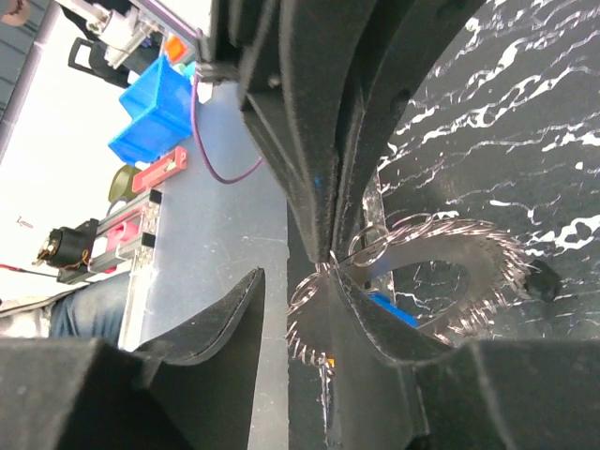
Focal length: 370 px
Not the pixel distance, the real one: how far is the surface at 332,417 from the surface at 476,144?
34.0 cm
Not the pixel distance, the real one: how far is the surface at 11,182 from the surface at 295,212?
252.0 cm
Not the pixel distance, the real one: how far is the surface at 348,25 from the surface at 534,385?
8.5 cm
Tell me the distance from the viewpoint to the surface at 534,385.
3.1 cm
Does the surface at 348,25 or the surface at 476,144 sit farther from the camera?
the surface at 476,144
